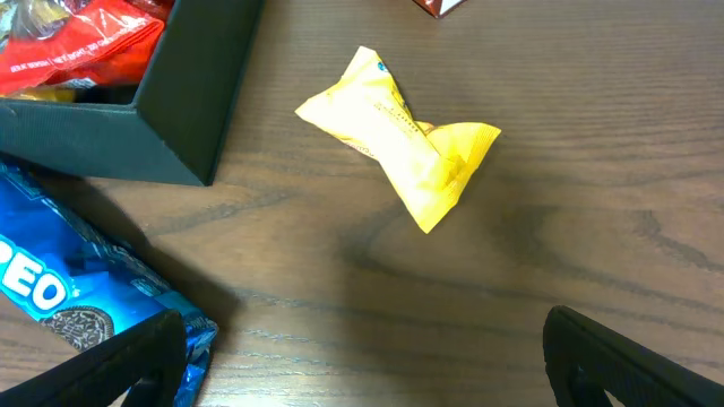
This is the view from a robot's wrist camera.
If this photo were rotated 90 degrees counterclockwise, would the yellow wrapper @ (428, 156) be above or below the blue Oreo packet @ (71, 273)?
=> above
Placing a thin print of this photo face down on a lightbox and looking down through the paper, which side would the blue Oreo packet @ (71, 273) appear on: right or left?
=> right
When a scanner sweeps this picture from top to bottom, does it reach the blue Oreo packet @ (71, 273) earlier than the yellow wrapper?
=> no
